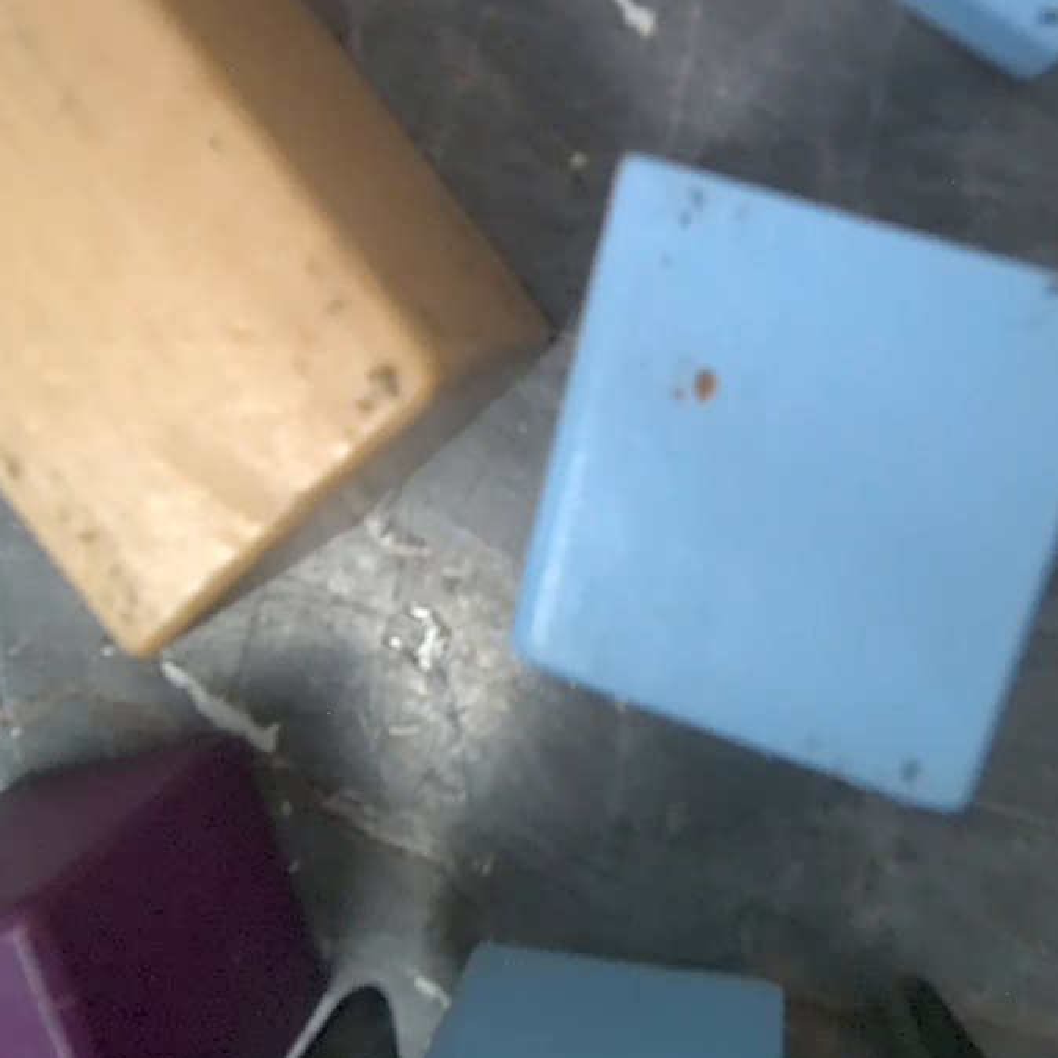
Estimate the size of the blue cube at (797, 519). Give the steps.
True span ≈ 3.0 cm
Opposite edges: (734, 738), (883, 225)
Span in pixels = √((883 − 734)² + (738 − 225)²) = 534 px
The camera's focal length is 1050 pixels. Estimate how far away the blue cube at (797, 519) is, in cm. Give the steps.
Distance = focal length × true span / span in pixels = 1050 × 3.0 / 534 = 5.9 cm
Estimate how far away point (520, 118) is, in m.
0.090
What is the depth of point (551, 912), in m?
0.102
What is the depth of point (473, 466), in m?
0.096
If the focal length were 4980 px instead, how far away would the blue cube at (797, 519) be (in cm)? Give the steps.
Distance = focal length × true span / span in pixels = 4980 × 3.0 / 534 = 28.0 cm
